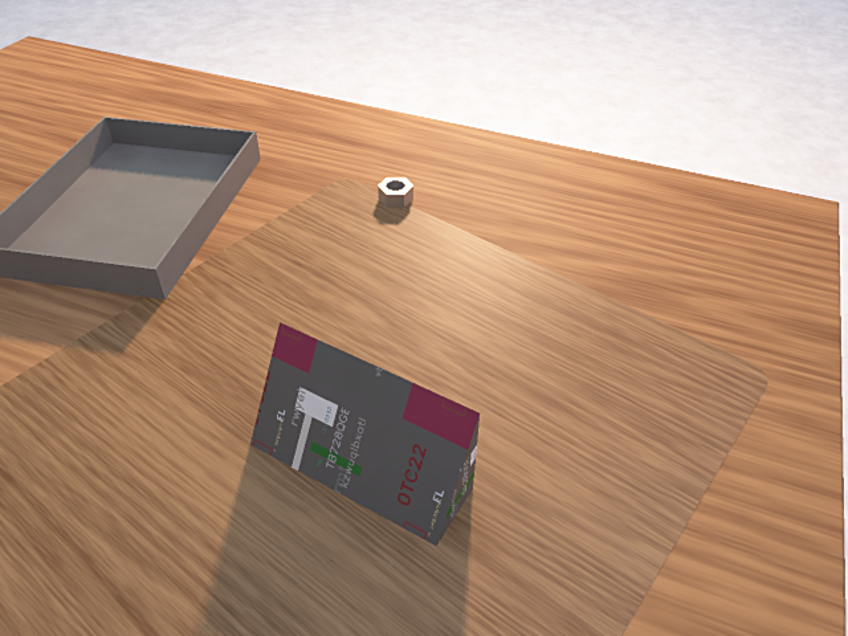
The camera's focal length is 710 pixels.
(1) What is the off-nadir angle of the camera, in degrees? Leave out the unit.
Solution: 47
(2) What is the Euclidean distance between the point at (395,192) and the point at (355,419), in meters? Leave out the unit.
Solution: 0.26
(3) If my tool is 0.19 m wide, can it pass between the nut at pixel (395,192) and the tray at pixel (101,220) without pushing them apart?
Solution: No.
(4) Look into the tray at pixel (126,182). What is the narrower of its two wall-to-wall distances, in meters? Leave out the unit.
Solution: 0.14
